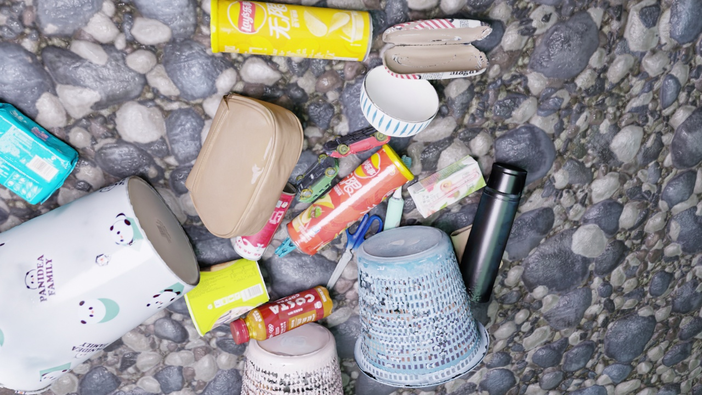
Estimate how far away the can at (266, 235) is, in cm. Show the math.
Edges: (235, 251), (296, 190)
Actual span ≈ 13.9 cm
Span in pixels = √((296 − 235)² + (251 − 190)²) = 86 px
Focal length ≈ 500 px
Depth = focal length × actual span / span in pixels = 500 × 13.9 / 86 = 80.8 cm
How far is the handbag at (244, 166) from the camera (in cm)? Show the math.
Edges: (271, 103), (214, 235)
Actual span ≈ 20.9 cm
Span in pixels = √((271 − 214)² + (235 − 103)²) = 144 px
Depth = focal length × actual span / span in pixels = 500 × 20.9 / 144 = 72.6 cm
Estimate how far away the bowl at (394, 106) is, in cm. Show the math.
Edges: (359, 102), (439, 102)
Actual span ≈ 11.9 cm
Span in pixels = 439 − 359 = 80 px
Depth = focal length × actual span / span in pixels = 500 × 11.9 / 80 = 74.4 cm
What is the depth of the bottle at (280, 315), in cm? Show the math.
Edges: (231, 334), (330, 297)
Actual span ≈ 18.2 cm
Span in pixels = √((330 − 231)² + (334 − 297)²) = 106 px
Depth = focal length × actual span / span in pixels = 500 × 18.2 / 106 = 85.8 cm
